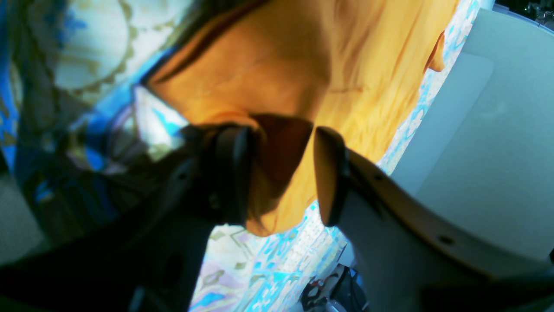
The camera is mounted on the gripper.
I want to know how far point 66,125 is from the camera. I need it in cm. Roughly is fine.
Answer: I'd estimate 7 cm.
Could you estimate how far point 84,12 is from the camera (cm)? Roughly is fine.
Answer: I'd say 6 cm.
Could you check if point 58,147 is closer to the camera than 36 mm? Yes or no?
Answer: No.
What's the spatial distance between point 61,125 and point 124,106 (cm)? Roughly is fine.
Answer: About 2 cm.
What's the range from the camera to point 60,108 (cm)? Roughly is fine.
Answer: Depth: 7 cm.
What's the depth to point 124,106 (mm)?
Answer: Approximately 78 mm.
